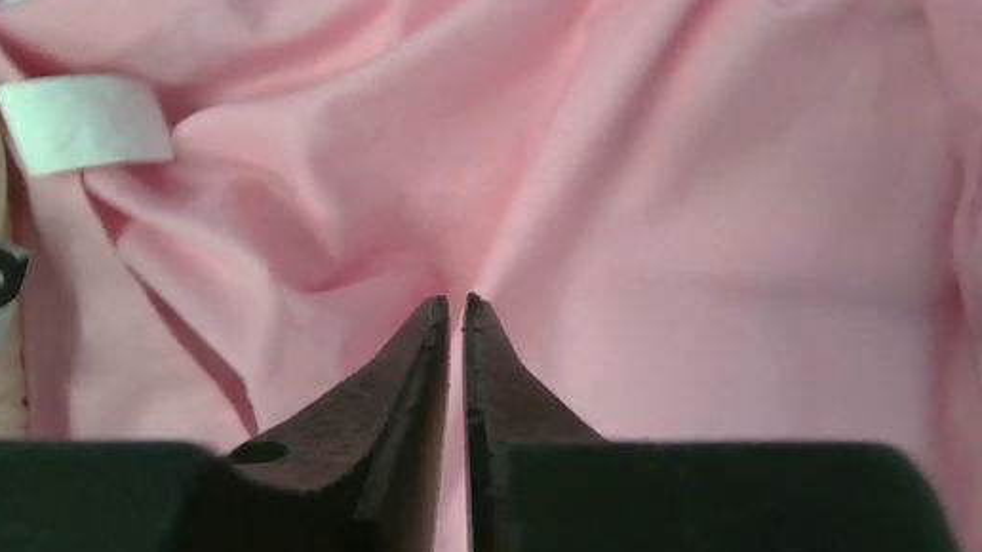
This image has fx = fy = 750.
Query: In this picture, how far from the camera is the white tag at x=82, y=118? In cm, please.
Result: 23.3
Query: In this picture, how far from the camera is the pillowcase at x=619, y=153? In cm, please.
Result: 21.1
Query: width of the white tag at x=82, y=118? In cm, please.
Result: 3.0
